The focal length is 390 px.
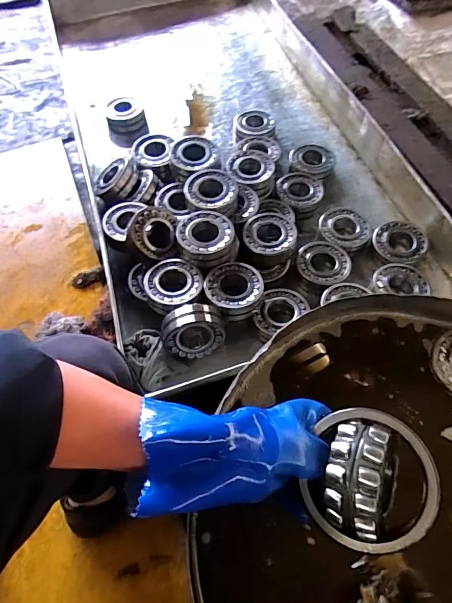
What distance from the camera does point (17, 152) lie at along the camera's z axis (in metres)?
1.15

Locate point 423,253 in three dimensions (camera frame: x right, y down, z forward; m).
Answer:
(0.392, -0.096, 0.771)

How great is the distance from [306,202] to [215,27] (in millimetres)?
675

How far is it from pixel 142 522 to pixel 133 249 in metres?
0.51

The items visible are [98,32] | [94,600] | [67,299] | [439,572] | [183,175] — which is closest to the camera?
[439,572]

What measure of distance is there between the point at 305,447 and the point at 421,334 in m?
0.31

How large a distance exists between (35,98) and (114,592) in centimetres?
135.8

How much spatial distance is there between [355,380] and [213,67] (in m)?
0.94

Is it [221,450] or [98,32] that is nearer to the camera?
[221,450]

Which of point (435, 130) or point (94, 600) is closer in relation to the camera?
point (94, 600)

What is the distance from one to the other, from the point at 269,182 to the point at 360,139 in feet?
0.85

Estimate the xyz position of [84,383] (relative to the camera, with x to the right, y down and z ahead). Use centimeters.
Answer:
(-11.7, 6.7, 32.1)

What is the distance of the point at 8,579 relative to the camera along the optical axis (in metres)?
0.64

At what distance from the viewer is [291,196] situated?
2.747 ft

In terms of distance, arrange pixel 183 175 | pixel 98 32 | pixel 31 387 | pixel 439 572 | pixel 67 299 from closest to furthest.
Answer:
1. pixel 31 387
2. pixel 439 572
3. pixel 183 175
4. pixel 67 299
5. pixel 98 32

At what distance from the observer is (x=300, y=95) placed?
98.7 cm

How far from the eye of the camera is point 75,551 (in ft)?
2.18

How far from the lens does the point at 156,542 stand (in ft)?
2.21

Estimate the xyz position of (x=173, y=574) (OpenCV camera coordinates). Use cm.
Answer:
(-8.7, 45.6, 65.0)

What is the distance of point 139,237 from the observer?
0.72m

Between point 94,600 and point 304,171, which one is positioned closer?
point 94,600

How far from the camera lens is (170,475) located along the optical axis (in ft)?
0.99

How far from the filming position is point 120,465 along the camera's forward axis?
1.050ft
